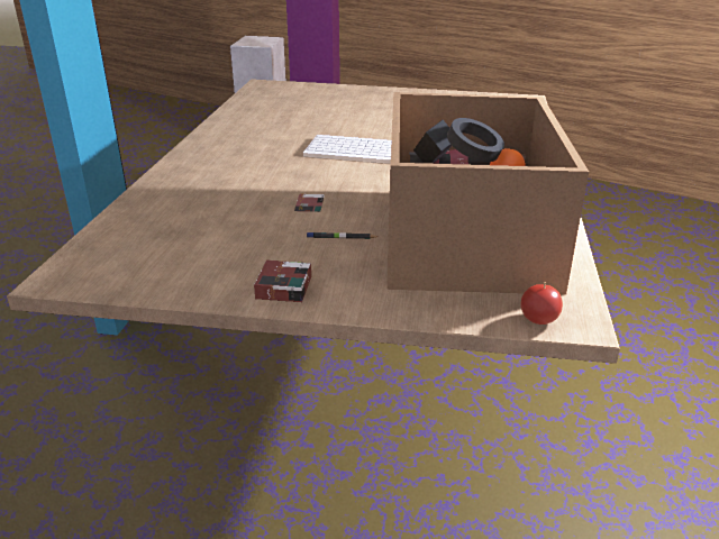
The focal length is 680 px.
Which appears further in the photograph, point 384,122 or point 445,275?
point 384,122

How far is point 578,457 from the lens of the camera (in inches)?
70.80

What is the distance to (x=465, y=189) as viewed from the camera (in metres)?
1.038

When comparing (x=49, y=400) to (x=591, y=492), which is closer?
(x=591, y=492)

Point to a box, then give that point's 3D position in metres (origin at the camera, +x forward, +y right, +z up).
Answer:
(434,144), at (1.261, 0.139, 0.233)

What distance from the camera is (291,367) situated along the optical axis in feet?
7.000

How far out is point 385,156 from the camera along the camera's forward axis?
1627 mm

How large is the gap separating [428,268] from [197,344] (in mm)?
1321

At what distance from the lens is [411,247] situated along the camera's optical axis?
3.590 ft

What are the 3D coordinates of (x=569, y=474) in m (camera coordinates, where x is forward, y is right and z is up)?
(1.748, 0.545, -0.533)

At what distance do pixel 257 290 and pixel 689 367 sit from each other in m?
1.615

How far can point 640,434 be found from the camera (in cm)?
187.3

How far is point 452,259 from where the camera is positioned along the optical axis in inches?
43.37

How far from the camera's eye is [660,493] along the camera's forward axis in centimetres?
169.0

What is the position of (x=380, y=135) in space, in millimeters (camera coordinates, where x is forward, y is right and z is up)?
(1805, 55, 357)

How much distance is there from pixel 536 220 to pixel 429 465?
937 mm

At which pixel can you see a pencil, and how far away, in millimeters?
(339, 235), 1289 millimeters

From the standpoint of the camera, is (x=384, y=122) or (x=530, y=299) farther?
(x=384, y=122)

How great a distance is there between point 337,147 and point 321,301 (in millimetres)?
667
